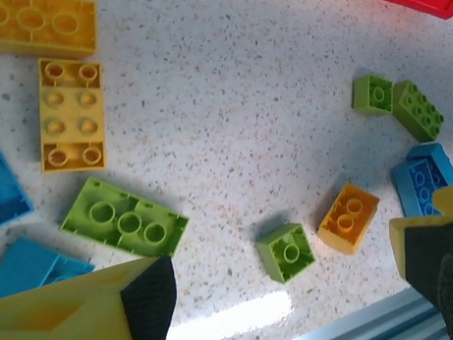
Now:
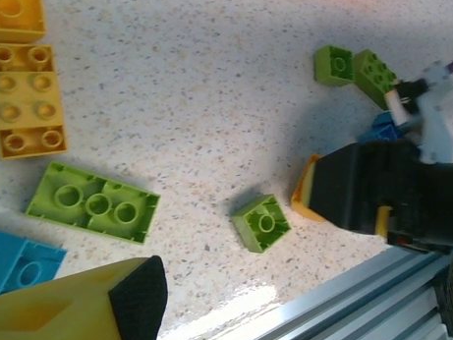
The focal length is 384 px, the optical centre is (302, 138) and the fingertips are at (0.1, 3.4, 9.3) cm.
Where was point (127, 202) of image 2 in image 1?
[157, 222]
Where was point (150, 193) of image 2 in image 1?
[180, 215]
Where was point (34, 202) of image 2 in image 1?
[70, 217]
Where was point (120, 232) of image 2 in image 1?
[147, 251]
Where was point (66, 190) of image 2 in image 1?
[100, 205]
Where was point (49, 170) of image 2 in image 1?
[86, 186]
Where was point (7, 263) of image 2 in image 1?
[38, 276]
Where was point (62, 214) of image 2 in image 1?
[94, 229]
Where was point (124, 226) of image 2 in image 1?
[152, 246]
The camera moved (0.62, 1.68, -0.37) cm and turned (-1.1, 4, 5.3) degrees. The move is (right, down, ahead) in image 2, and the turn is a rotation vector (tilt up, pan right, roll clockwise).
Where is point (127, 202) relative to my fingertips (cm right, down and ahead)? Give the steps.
Match in image 1: (157, 222)
Lens distortion: small
Without the rotation = (157, 222) rotated by (1.1, -4, -5.3) degrees = (135, 231)
Shift in y = 231 - 202 = 29 px
Pixels from centre = 231 - 138 = 93 px
Depth = (focal length * move down - pixels from centre * move ahead) / shift = (384 * 1.68 - 93 * (-0.37)) / 29 = (645.12 - (-34.41)) / 29 = 679.53 / 29 = 23.4 cm
Right of the camera ~ -10.8 cm
Down from the camera ~ 4.0 cm
From the fingertips = (right, down, depth) - fingertips = (-10.8, 4.0, 23.4) - (0.1, 3.4, 9.3) = (-10.9, 0.6, 14.1) cm
If I closed now, would that point be between the fingertips? no
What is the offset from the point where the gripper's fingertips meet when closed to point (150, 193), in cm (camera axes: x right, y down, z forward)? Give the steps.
Match in image 1: (180, 215)
Lens distortion: small
Without the rotation = (180, 215) rotated by (1.1, -4, -5.3) degrees = (158, 222)
Shift in y = 222 - 193 = 29 px
Pixels from centre = 222 - 138 = 84 px
Depth = (focal length * move down - pixels from centre * move ahead) / shift = (384 * 1.68 - 84 * (-0.37)) / 29 = (645.12 - (-31.08)) / 29 = 676.2 / 29 = 23.3 cm
Right of the camera = (x - centre x) * depth / focal length = (150 - 302) * 23.3 / 384 = -9.2 cm
Down from the camera = (y - centre y) * depth / focal length = (193 - 138) * 23.3 / 384 = 3.3 cm
From the fingertips = (right, down, depth) - fingertips = (-9.2, 3.3, 23.3) - (0.1, 3.4, 9.3) = (-9.3, -0.1, 14.0) cm
If I closed now, would that point be between the fingertips? no
